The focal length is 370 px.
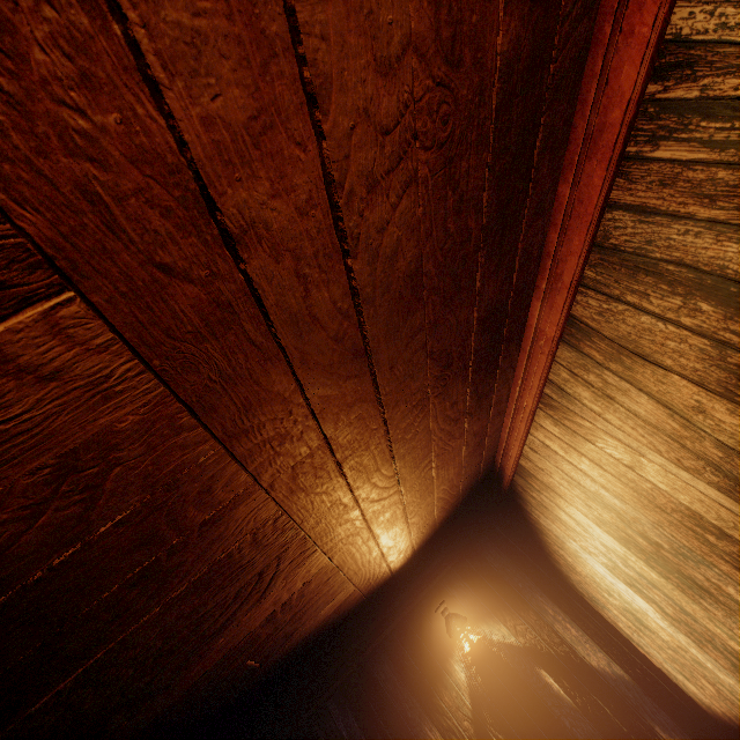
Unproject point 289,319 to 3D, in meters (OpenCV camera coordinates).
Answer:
(-0.25, -0.15, 1.14)

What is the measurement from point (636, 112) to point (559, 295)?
861mm

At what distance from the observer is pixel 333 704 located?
159 inches

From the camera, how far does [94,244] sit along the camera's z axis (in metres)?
0.73

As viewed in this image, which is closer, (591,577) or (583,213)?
(583,213)

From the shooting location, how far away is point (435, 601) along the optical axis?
4488mm

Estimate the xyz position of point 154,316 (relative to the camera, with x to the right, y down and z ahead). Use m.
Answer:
(-0.51, -0.13, 0.88)

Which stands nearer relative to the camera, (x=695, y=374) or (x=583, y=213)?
(x=583, y=213)

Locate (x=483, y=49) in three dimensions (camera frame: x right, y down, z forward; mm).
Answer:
(325, -916, 1057)

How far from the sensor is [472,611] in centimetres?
438

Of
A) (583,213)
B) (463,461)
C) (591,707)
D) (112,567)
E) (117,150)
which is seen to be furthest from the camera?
(591,707)

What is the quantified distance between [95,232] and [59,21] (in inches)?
12.3

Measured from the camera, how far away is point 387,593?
4020 mm

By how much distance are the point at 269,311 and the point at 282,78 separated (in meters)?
0.55

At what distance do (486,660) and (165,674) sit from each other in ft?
11.8

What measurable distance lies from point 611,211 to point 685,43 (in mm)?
587

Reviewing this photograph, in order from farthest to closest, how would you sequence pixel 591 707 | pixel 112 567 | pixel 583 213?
pixel 591 707 > pixel 583 213 > pixel 112 567

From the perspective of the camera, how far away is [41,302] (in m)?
0.73

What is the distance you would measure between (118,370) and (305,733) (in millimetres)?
4894

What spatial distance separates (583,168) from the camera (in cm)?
162

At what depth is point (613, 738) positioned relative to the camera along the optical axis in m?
3.56

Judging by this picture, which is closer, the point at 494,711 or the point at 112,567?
the point at 112,567

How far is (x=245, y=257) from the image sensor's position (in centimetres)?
94
